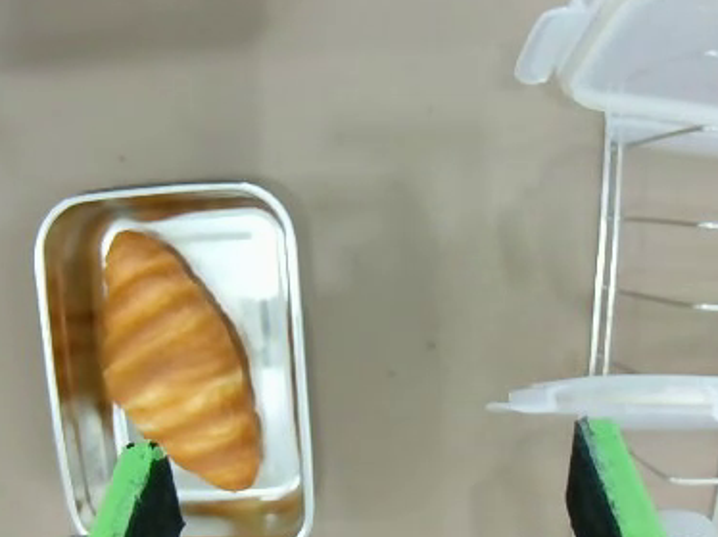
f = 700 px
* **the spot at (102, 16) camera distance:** 14.0 in
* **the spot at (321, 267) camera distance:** 14.4 in
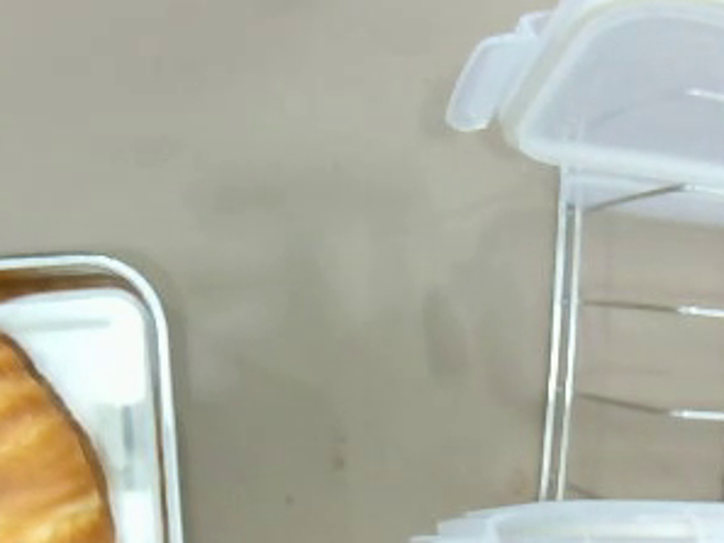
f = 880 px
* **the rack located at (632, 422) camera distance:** 14.8 in
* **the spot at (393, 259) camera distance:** 14.4 in
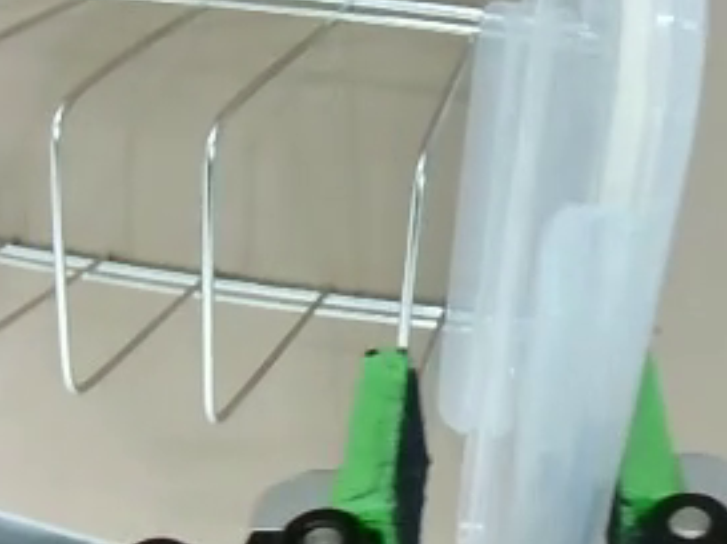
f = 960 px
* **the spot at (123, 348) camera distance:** 12.6 in
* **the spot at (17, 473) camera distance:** 14.1 in
